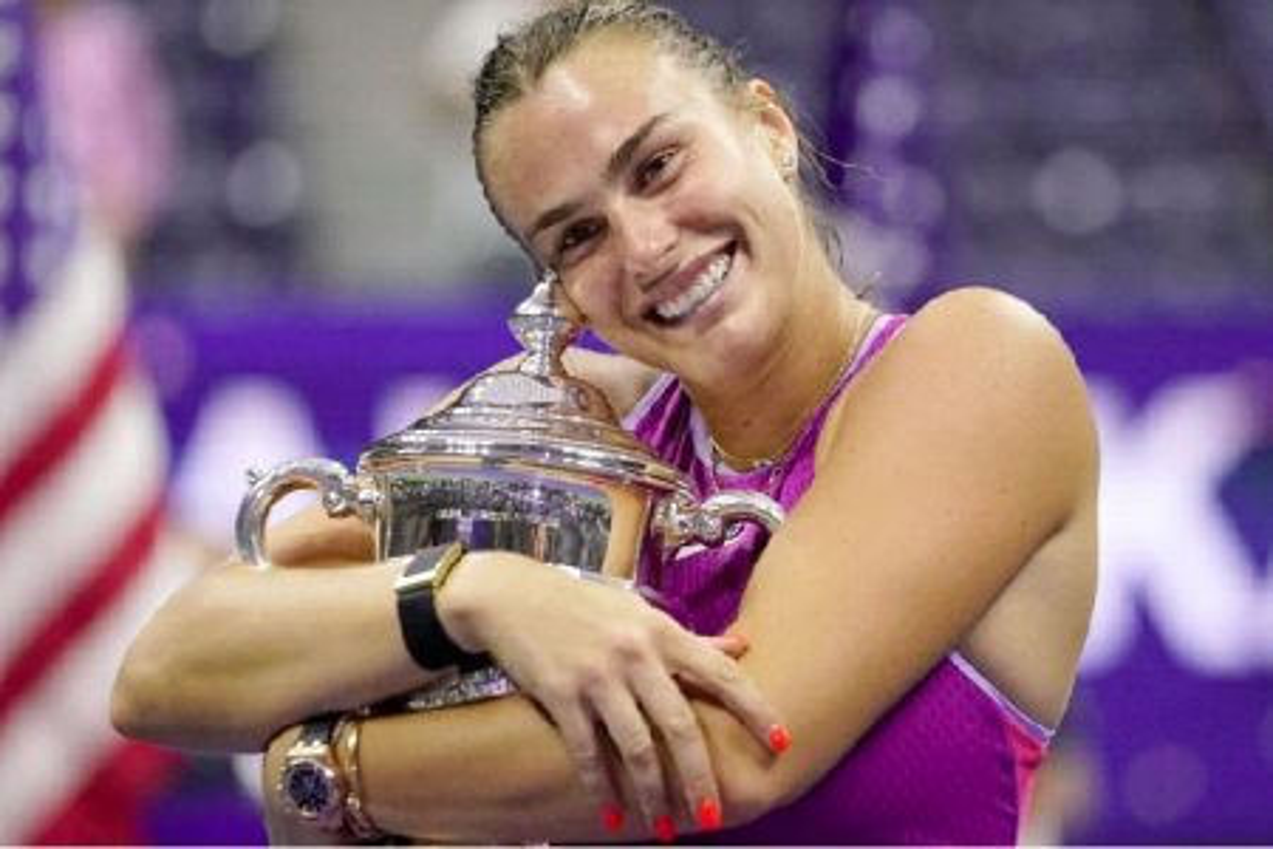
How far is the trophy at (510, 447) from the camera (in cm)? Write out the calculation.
Edge pixels: (237, 508), (783, 508)
Physical span ≈ 29.6 cm
Span in pixels = 783 − 237 = 546 px
Focal length ≈ 12550 px
Depth = focal length × physical span ÷ span in pixels = 12550 × 29.6 ÷ 546 = 680.4 cm
